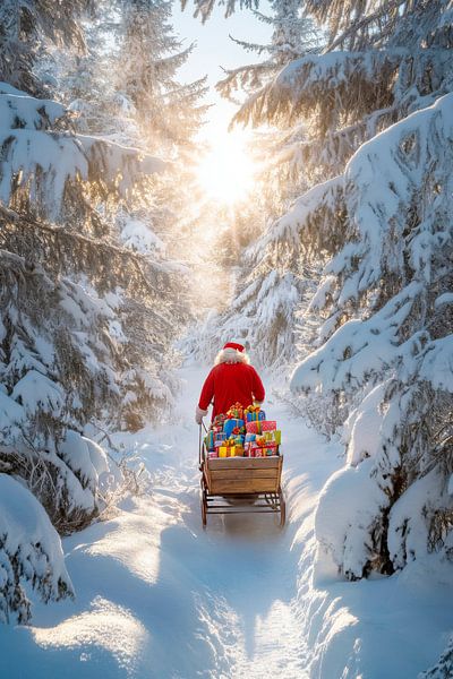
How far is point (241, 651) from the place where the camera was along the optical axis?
4012 millimetres

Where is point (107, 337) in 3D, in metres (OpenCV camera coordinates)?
(-1.53, -0.02, 6.00)

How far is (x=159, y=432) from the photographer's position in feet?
46.2

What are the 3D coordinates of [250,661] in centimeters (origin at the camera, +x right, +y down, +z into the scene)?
(20, 268, 389)

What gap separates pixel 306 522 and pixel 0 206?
5161 millimetres

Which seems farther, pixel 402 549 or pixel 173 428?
pixel 173 428

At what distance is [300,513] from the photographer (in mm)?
6613

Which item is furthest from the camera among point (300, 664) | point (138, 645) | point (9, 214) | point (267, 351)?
point (267, 351)

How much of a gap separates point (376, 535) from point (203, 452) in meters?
3.54

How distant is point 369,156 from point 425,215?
2.33 feet

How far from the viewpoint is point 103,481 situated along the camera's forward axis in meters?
6.96

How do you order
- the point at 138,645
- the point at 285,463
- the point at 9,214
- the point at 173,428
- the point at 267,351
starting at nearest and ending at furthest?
the point at 138,645 < the point at 9,214 < the point at 285,463 < the point at 173,428 < the point at 267,351

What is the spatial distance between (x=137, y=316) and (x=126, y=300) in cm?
48

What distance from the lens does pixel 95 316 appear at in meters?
5.62

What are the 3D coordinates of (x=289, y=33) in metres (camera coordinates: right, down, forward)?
(2.05, -10.00, 15.29)

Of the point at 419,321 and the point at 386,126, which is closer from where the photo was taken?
the point at 419,321

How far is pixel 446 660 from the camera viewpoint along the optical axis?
7.32ft

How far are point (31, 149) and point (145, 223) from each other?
1445 centimetres

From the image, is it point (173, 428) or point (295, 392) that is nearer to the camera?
point (295, 392)

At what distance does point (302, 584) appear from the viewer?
16.1 feet

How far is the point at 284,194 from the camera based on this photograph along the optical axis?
676 centimetres

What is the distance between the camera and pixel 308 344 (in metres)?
11.4

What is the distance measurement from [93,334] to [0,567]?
3.49m
